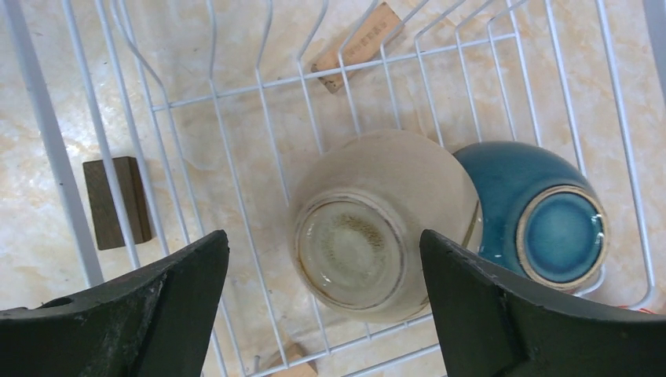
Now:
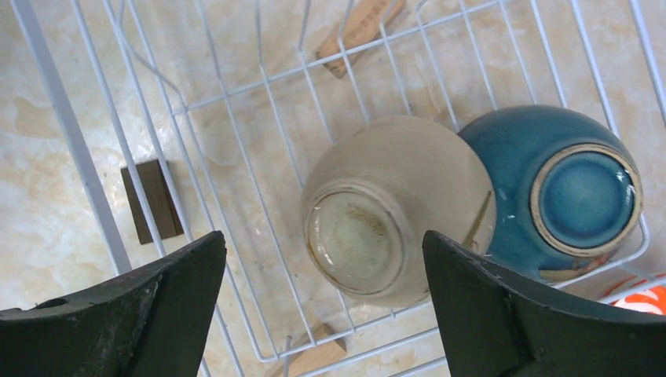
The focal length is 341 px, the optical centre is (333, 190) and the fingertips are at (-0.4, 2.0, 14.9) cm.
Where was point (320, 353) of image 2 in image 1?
[291, 375]
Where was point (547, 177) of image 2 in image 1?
[532, 214]
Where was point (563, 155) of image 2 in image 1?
[546, 194]
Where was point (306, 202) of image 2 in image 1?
[297, 213]
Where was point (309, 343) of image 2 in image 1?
[282, 364]
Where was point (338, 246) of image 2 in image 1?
[331, 258]
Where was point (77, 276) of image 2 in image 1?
[11, 281]
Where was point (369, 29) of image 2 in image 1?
[368, 48]
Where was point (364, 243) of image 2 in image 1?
[359, 254]
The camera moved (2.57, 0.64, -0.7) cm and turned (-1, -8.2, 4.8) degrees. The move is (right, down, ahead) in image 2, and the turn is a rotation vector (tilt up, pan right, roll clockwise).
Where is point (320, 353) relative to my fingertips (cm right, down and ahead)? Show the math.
Match in image 1: (291, 375)
Lens distortion: small
With the camera's turn undone = (291, 375) rotated by (1, 8.2, -4.8) degrees = (355, 367)
Disparity in x = 355 - 320 = 35 px
Pixels from centre = 355 - 333 = 22 px
Depth = (focal length * move right - pixels from centre * move ahead) / disparity = (341 * 2.57 - 22 * (-0.7)) / 35 = (876.37 - (-15.4)) / 35 = 891.77 / 35 = 25.5 cm
Right of the camera = (x - centre x) * depth / focal length = (320 - 333) * 25.5 / 341 = -1.0 cm
Down from the camera = (y - centre y) * depth / focal length = (353 - 190) * 25.5 / 341 = 12.2 cm
From the fingertips = (right, down, depth) - fingertips = (-1.0, 12.2, 25.5) - (-0.4, 2.0, 14.9) = (-0.6, 10.2, 10.6) cm
If I closed now, would that point be between the fingertips? no
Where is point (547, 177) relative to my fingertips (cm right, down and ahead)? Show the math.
Match in image 1: (532, 214)
Lens distortion: small
With the camera's turn undone = (532, 214) rotated by (1, 8.2, -4.8) degrees = (605, 190)
Disparity in x = 605 - 547 = 58 px
Pixels from centre = 605 - 333 = 272 px
Depth = (focal length * move right - pixels from centre * move ahead) / disparity = (341 * 2.57 - 272 * (-0.7)) / 58 = (876.37 - (-190.4)) / 58 = 1066.77 / 58 = 18.4 cm
Right of the camera ≈ 11.7 cm
Down from the camera ≈ -0.7 cm
From the fingertips = (right, down, depth) - fingertips = (11.7, -0.7, 18.4) - (-0.4, 2.0, 14.9) = (12.1, -2.7, 3.5) cm
If I closed now, would that point be between the fingertips? no
